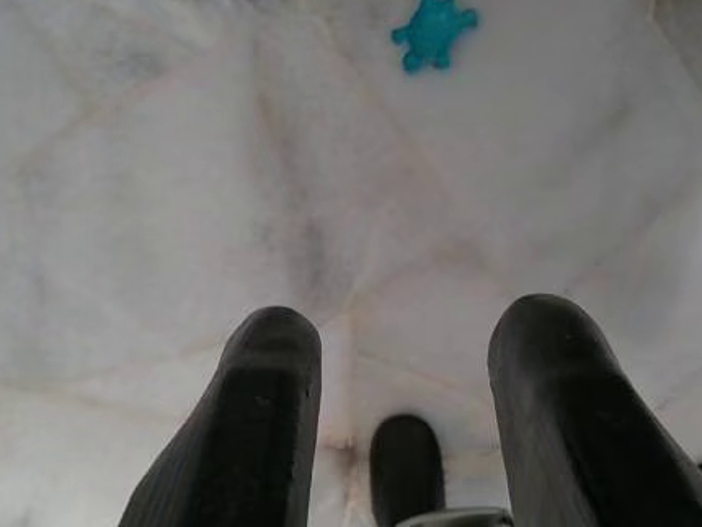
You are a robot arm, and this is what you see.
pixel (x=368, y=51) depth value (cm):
67.1
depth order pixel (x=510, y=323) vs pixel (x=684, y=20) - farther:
pixel (x=684, y=20)
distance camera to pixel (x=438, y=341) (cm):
63.5
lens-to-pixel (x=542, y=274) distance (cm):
64.1
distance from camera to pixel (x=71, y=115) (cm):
67.5
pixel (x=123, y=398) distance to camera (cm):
63.8
